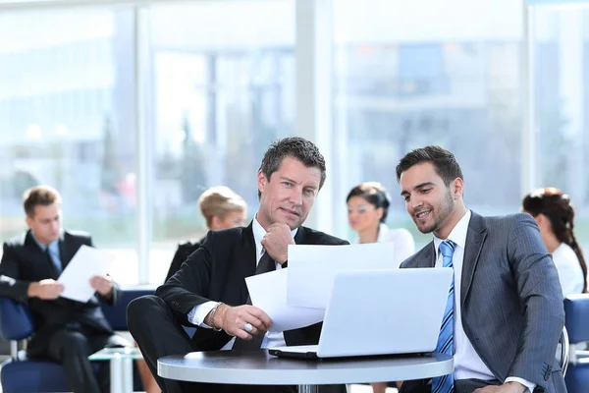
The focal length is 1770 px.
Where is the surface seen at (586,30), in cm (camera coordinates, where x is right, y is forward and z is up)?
(211, 1275, 119)

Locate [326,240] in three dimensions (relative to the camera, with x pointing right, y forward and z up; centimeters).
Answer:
(10, 545, -13)

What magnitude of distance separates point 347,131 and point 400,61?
703mm

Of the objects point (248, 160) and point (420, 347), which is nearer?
point (420, 347)

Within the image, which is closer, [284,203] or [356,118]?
[284,203]

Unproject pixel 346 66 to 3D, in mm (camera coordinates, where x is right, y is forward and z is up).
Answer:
(403, 13806, 1017)

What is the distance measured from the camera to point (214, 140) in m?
14.1

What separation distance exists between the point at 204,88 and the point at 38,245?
402 centimetres

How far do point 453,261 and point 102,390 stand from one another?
4558mm

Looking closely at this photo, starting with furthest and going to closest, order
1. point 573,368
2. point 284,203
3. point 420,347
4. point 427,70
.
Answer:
point 427,70 → point 573,368 → point 284,203 → point 420,347

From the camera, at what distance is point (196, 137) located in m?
14.2

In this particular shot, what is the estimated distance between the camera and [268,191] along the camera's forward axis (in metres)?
5.35

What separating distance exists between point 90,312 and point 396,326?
6109mm

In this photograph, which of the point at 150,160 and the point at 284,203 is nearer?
the point at 284,203

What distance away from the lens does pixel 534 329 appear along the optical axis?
4.77 m

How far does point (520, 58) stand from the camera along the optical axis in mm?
13077

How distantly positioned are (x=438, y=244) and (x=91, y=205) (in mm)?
9149

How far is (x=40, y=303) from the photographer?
994 centimetres

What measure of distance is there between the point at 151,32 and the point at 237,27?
0.72m

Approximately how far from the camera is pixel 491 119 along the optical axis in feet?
43.6

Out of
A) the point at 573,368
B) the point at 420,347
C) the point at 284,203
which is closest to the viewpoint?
the point at 420,347

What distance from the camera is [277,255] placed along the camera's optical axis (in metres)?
5.00

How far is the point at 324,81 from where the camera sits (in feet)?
43.4
